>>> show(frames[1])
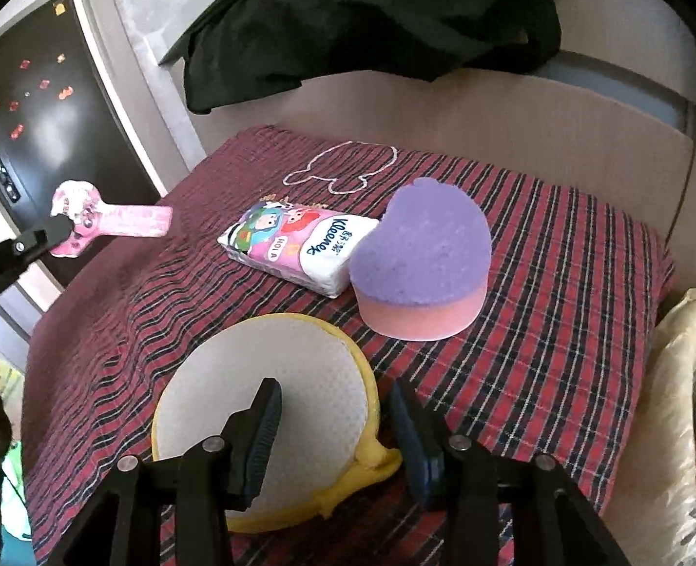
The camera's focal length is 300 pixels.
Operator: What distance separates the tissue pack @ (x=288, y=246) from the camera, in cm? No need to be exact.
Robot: 17 centimetres.
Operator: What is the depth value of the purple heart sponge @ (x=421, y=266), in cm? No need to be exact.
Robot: 13 centimetres.
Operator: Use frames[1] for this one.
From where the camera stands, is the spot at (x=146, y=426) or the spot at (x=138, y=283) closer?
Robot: The spot at (x=146, y=426).
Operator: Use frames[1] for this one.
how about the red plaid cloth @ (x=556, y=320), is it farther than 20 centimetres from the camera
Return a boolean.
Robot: False
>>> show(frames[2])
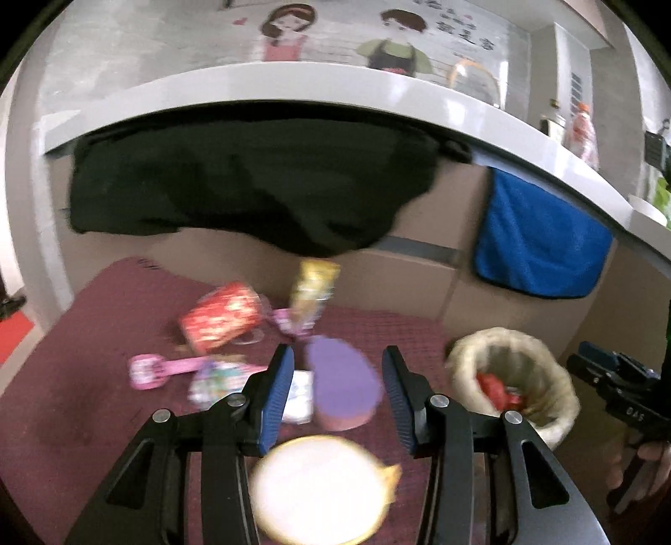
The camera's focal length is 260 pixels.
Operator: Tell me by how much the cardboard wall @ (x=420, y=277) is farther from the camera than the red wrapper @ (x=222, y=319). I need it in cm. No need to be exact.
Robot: 11 centimetres.
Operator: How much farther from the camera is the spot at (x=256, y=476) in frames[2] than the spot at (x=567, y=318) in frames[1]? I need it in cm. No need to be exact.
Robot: 3 centimetres.
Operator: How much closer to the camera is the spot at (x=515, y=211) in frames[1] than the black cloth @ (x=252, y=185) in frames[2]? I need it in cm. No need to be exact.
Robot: 8 centimetres.
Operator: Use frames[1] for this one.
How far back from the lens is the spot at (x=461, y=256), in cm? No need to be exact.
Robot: 13 centimetres.
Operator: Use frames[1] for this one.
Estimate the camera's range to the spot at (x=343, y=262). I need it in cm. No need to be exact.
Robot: 16 centimetres.
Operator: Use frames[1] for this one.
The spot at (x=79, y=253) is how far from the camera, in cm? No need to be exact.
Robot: 14 centimetres.
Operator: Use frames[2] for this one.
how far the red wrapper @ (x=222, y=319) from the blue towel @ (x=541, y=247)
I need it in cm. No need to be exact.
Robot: 47 centimetres.
